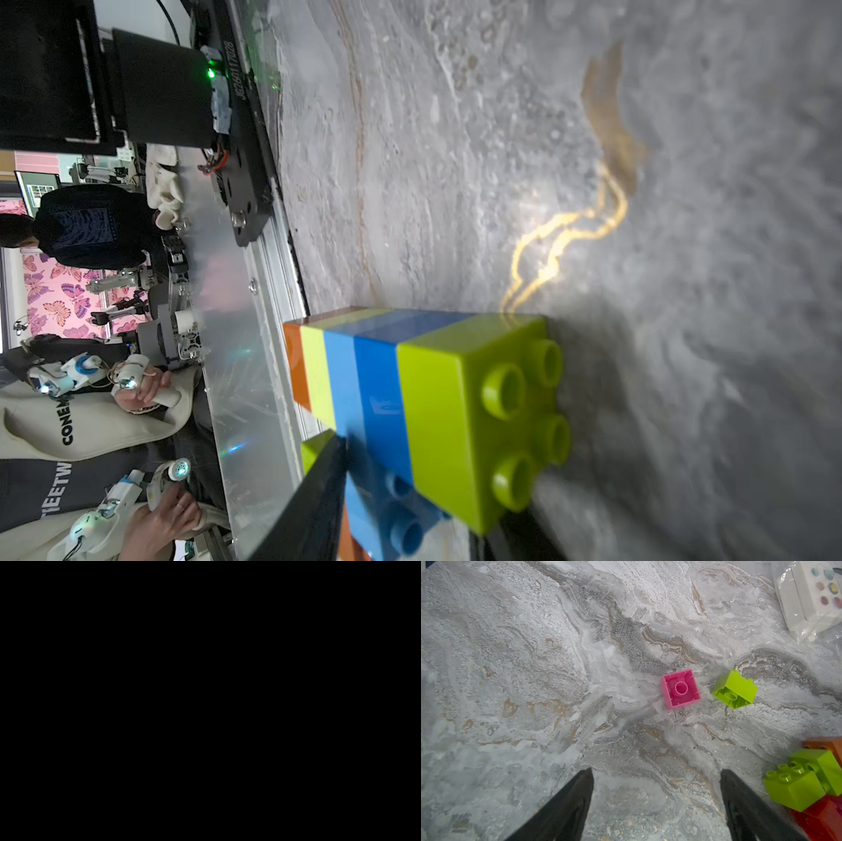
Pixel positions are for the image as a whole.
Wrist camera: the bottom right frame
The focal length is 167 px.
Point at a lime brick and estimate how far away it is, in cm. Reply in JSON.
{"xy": [735, 689], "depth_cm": 16.4}
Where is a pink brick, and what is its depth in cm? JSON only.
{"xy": [680, 689], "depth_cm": 17.4}
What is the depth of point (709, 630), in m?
0.220
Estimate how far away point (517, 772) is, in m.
0.146
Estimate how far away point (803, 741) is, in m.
0.192
